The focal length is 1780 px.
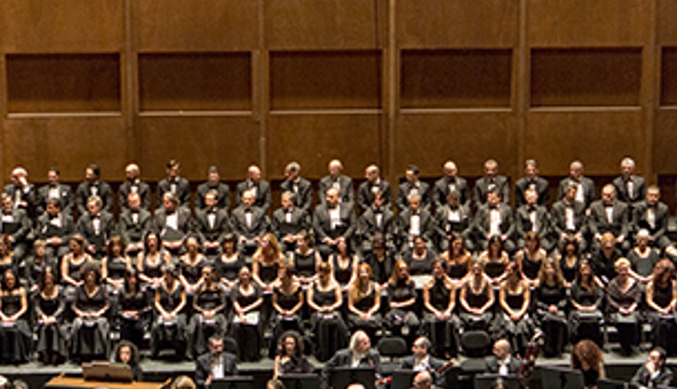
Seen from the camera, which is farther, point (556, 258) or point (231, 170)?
point (231, 170)

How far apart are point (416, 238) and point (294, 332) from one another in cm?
178

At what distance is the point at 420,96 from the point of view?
71.1 ft

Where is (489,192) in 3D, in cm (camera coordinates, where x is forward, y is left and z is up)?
(1928, -163, 2)

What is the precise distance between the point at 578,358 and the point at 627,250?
9.24ft

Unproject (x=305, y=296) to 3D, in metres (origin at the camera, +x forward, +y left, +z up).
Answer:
(18.20, 0.34, -1.05)

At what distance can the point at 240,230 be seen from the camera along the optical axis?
1936 centimetres

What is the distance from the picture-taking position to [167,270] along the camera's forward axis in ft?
58.8

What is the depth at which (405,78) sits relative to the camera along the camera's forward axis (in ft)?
71.1

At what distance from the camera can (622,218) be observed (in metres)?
19.3

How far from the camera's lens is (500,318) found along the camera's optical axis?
1806cm

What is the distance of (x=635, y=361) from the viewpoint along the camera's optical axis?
17.9 meters

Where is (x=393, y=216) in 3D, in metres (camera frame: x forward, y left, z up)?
(19.17, -0.60, -0.24)

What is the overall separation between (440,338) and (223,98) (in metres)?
5.02

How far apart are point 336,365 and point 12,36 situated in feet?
22.5

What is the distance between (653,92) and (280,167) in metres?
4.59

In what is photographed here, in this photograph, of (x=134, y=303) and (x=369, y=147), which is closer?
(x=134, y=303)

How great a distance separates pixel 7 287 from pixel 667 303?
6729mm

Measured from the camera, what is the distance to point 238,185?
70.7 feet

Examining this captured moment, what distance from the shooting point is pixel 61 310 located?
709 inches

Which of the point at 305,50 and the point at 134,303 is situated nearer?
the point at 134,303
